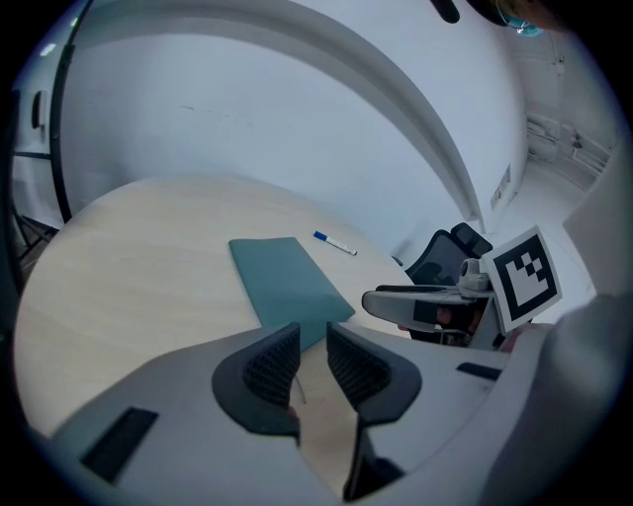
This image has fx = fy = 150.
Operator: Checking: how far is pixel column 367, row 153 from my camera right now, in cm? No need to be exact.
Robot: Around 70 centimetres.
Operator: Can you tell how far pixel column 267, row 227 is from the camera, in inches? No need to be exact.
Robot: Roughly 15 inches.
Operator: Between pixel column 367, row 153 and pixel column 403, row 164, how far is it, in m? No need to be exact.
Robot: approx 0.28 metres
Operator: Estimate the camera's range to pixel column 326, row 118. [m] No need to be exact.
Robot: 0.55 metres or so.
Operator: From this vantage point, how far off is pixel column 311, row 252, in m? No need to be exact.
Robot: Looks like 0.38 metres.
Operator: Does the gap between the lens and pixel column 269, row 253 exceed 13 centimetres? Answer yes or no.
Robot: Yes
